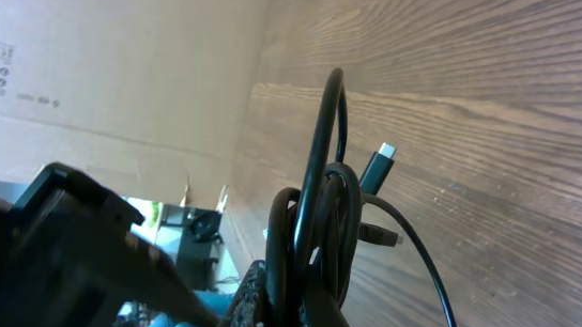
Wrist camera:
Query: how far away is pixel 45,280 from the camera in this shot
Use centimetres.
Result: The camera's distance to pixel 45,280 comes out to 13.0 cm.
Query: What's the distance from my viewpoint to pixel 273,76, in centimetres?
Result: From the viewpoint of this photo, pixel 273,76 is 79.4 cm away.
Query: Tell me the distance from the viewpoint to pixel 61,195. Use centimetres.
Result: Pixel 61,195 sits 13.9 cm from the camera.
